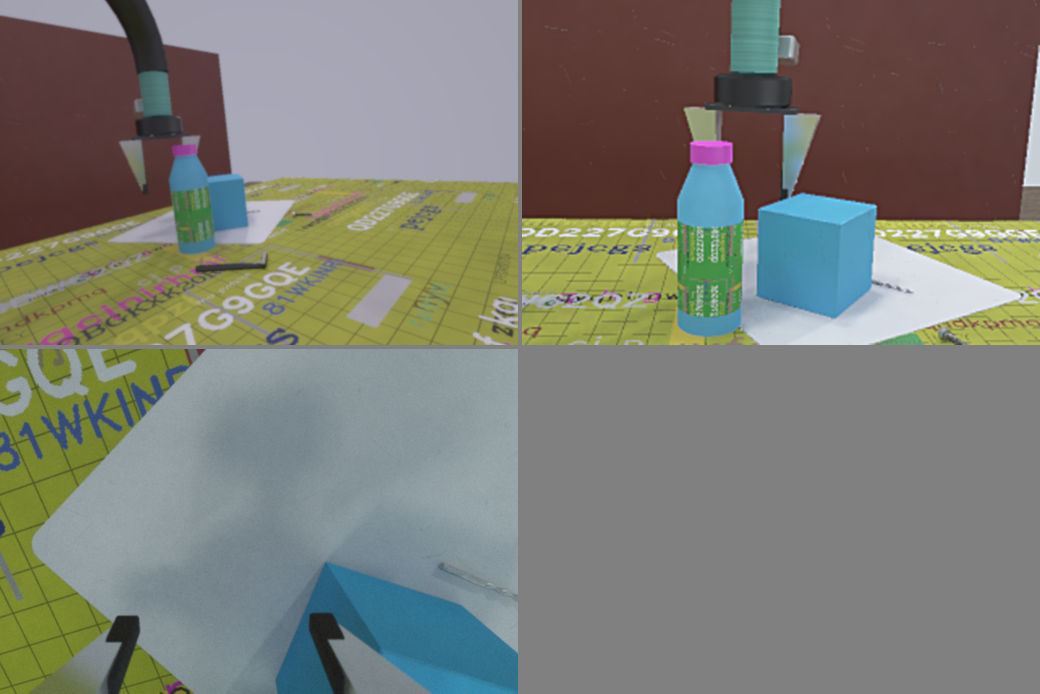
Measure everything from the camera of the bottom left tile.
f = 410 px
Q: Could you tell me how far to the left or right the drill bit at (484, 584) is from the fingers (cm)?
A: 13.1 centimeters right.
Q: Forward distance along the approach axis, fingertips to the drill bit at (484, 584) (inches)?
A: 2.3 inches.
